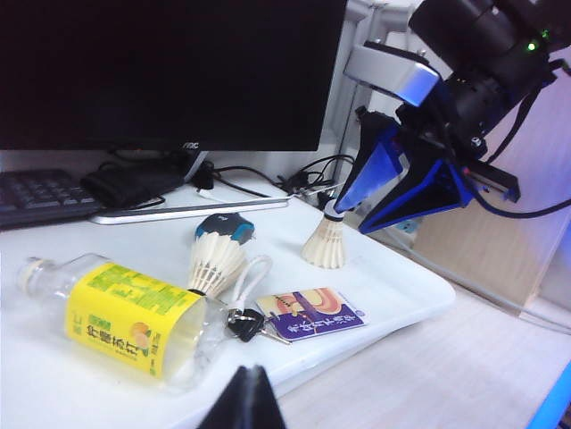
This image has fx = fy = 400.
In the gripper's forward direction, the gap from the tips to the white feather shuttlecock @ x=217, y=255 measures 259 mm.
Lining my fingers up with the white feather shuttlecock @ x=217, y=255 takes a sideways move of 67 mm to the left.
